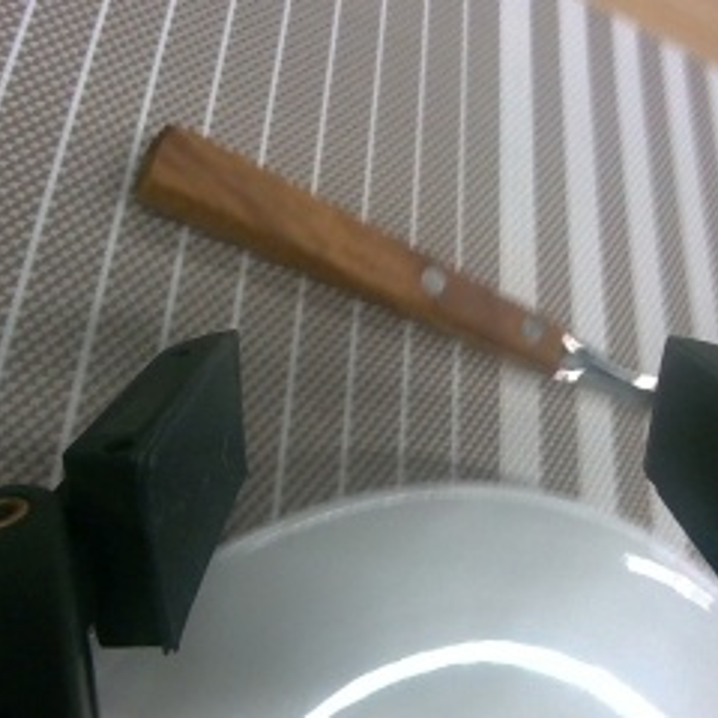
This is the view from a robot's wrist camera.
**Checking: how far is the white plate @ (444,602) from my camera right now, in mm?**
121mm.

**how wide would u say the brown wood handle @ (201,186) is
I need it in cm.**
That'd be about 1.4cm.

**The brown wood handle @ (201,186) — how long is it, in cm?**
Looks like 9.9cm.

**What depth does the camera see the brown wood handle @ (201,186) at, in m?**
Its depth is about 0.122m.

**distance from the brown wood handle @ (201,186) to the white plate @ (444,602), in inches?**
I'd say 3.6in.

